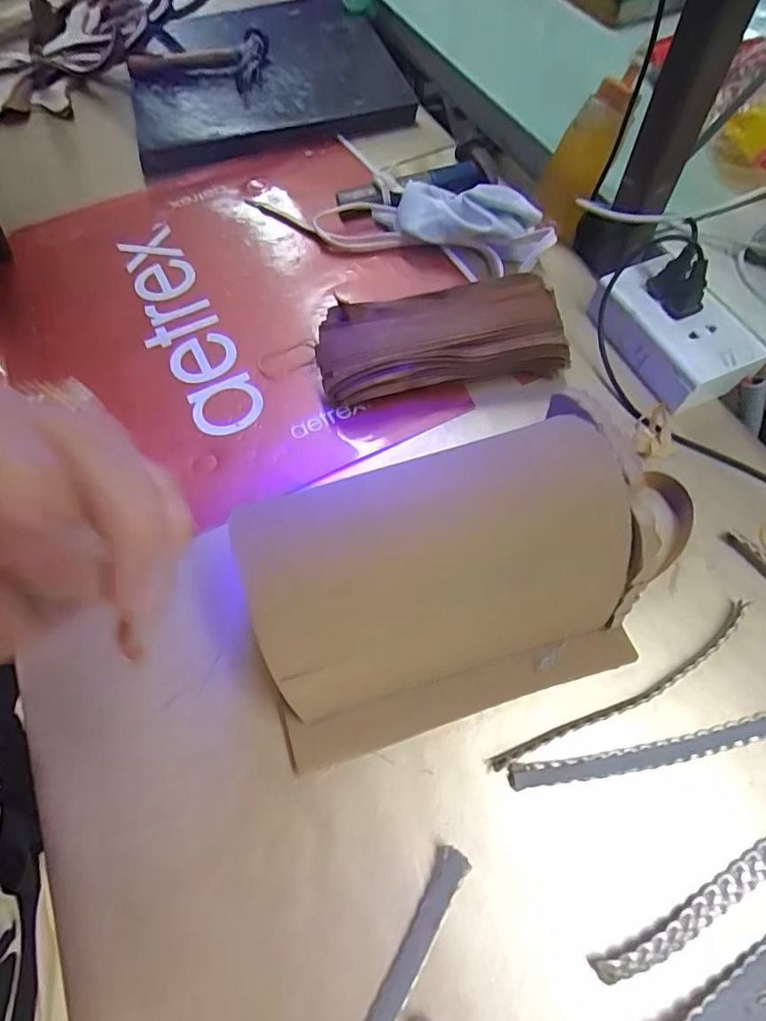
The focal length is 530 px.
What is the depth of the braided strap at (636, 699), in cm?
31.1
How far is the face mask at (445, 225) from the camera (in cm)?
48.7
